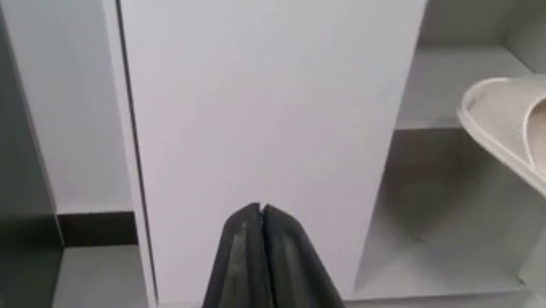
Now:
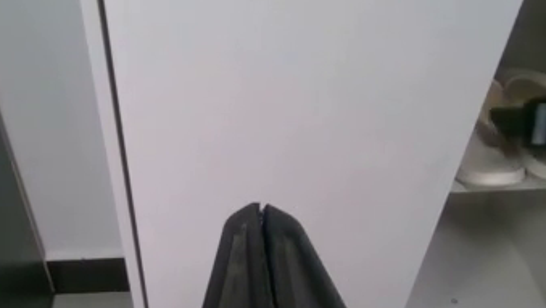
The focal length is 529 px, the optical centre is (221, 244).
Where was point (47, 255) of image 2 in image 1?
[58, 209]
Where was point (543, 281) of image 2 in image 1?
[498, 223]
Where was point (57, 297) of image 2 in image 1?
[66, 250]
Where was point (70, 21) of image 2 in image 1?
out of view
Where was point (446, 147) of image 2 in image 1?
[392, 80]
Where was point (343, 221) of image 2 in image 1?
[311, 147]
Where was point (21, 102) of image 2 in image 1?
[38, 67]
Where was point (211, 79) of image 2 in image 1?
[199, 19]
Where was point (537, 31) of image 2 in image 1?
[487, 1]
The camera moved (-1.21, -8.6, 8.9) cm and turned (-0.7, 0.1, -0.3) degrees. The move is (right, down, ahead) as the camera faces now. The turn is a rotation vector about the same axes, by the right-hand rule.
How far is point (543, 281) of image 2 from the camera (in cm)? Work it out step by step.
Same point in image 1: (498, 223)
Lens distortion: small
With the camera's turn undone = (498, 223) rotated by (0.7, -0.1, 0.3) degrees = (497, 218)
Shift in y = 218 - 281 = -63 px
Pixels from centre = 218 - 244 = -26 px
Depth = (focal length · move down - pixels from centre · move ahead) / shift = (529 · (-8.6) - (-26) · 8.9) / (-63) = (-4549.4 - (-231.4)) / (-63) = -4318 / (-63) = 68.5 cm
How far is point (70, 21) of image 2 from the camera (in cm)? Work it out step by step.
Same point in image 1: out of view, so can't triangulate
Depth by eye ≈ 58.7 cm
